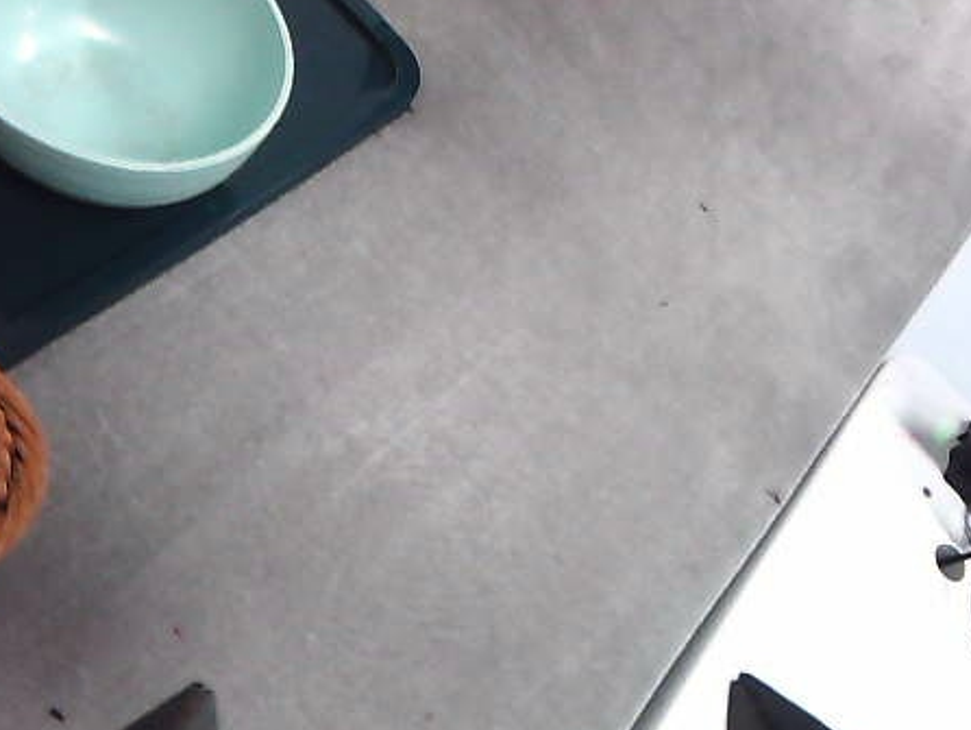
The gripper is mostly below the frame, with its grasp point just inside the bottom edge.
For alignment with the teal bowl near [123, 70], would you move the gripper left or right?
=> Easy: left.
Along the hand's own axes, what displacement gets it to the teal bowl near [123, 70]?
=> The gripper should go 5.5in to the left, 3.2in up and 12.4in forward.
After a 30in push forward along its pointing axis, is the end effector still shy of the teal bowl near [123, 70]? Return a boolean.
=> false
